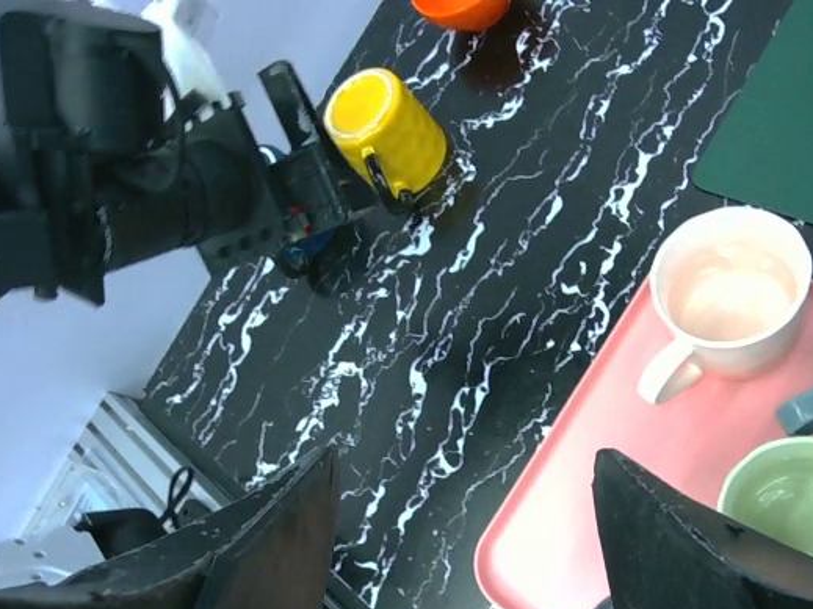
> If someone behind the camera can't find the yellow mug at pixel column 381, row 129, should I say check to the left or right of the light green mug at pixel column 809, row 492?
left
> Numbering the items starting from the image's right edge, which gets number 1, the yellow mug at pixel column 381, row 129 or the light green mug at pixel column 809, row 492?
the light green mug
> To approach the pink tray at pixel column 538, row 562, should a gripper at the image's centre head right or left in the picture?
right
